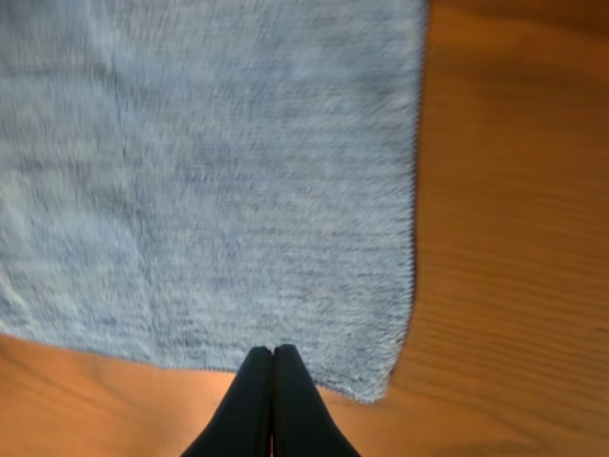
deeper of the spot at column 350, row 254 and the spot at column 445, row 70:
spot at column 350, row 254
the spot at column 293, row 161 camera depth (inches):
7.9
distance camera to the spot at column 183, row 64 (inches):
7.5
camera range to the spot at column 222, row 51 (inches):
7.3
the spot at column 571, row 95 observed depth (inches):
6.8
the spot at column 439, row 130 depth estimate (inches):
7.3
